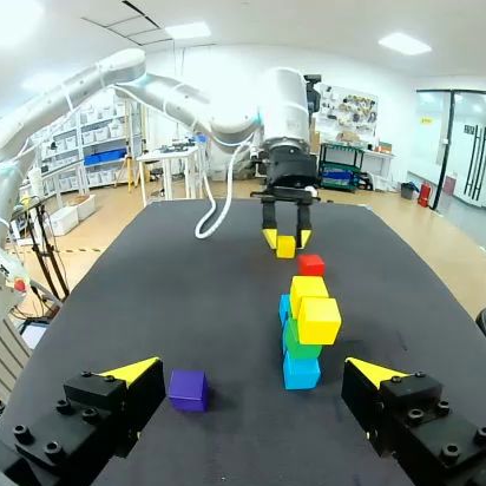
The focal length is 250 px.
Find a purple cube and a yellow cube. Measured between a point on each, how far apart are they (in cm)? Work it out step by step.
Purple cube: pixel (188, 392), depth ≈ 19.1 cm
Yellow cube: pixel (319, 321), depth ≈ 19.2 cm
Difference in the image plane ≈ 12.6 cm
Depth difference = 19.2 − 19.1 = 0.1 cm
Straight-line distance = √(difference in the image plane² + depth difference²) = √(12.6² + 0.1²) = 12.6 cm
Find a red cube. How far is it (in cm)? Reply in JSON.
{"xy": [310, 264], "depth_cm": 37.5}
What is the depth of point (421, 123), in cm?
342.8
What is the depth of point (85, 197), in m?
2.659
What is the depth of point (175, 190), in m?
3.217
